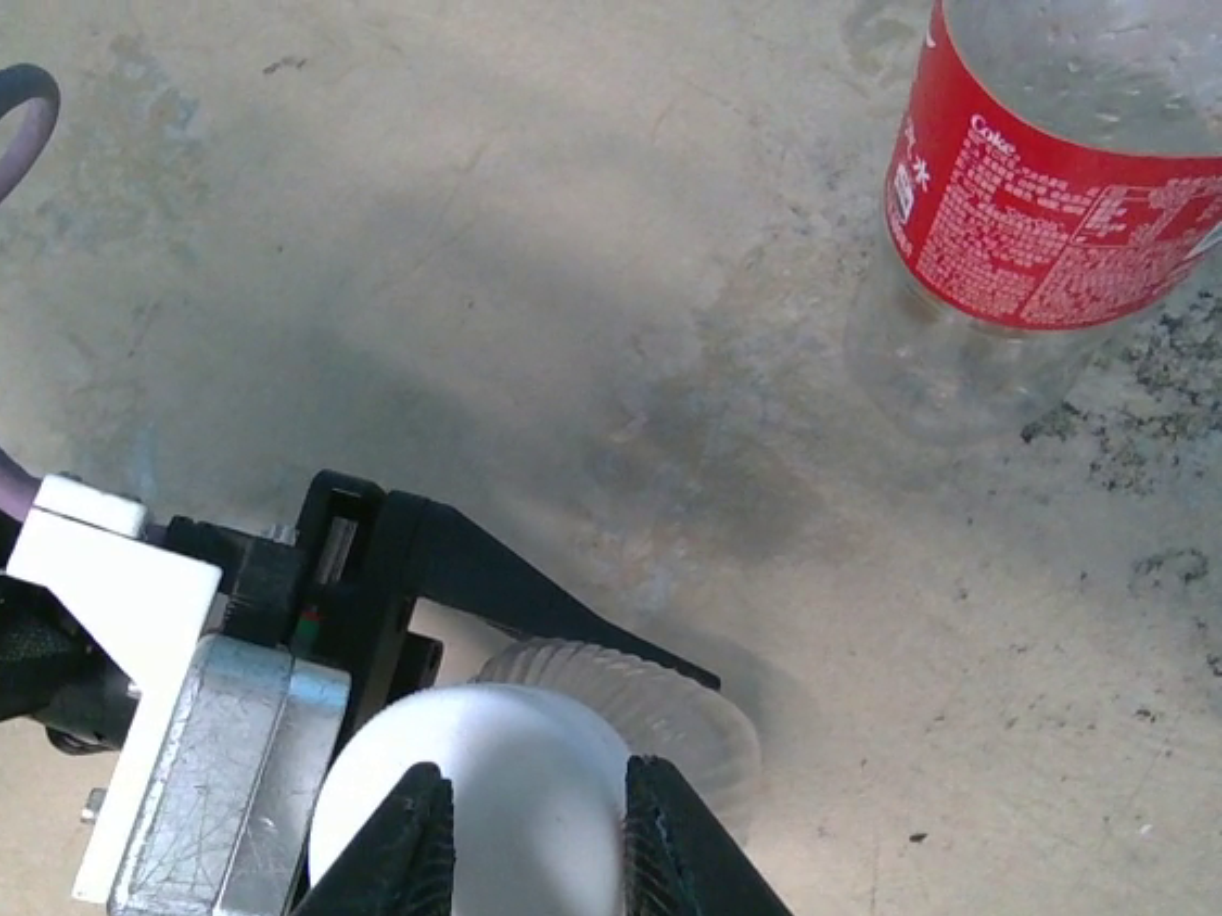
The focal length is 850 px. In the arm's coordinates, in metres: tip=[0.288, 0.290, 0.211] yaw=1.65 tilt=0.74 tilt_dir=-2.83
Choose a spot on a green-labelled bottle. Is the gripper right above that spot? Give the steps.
Green-labelled bottle: pixel (647, 706)
Where the gripper would land: (545, 803)
Gap right in the picture: about 0.005 m
Gap up in the picture: about 0.012 m
Picture right, in the arm's axes = (cos(yaw), sin(yaw)) = (cos(1.65), sin(1.65)) = (-0.079, 0.997)
Picture up, in the arm's axes = (-sin(yaw), cos(yaw)) = (-0.997, -0.079)
Move = gap right * picture right + gap up * picture up = 0.005 * (-0.079, 0.997) + 0.012 * (-0.997, -0.079) = (-0.012, 0.004) m
New position = tip + move = (0.288, 0.290) + (-0.012, 0.004) = (0.276, 0.294) m
Length of the move = sqrt((-0.012)^2 + 0.004^2) = 0.013 m
Lined up (within 0.02 m)? 0.013 < 0.02, so yes
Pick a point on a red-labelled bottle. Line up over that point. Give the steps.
Red-labelled bottle: pixel (1049, 174)
Where the gripper would land: (545, 803)
Gap right in the picture: about 0.079 m
Gap up in the picture: about 0.098 m
Picture right, in the arm's axes = (cos(yaw), sin(yaw)) = (cos(1.65), sin(1.65)) = (-0.079, 0.997)
Picture up, in the arm's axes = (-sin(yaw), cos(yaw)) = (-0.997, -0.079)
Move = gap right * picture right + gap up * picture up = 0.079 * (-0.079, 0.997) + 0.098 * (-0.997, -0.079) = (-0.104, 0.071) m
New position = tip + move = (0.288, 0.290) + (-0.104, 0.071) = (0.184, 0.361) m
Length of the move = sqrt((-0.104)^2 + 0.071^2) = 0.126 m
Already lined up (within 0.02 m)? 0.126 >= 0.02, so no
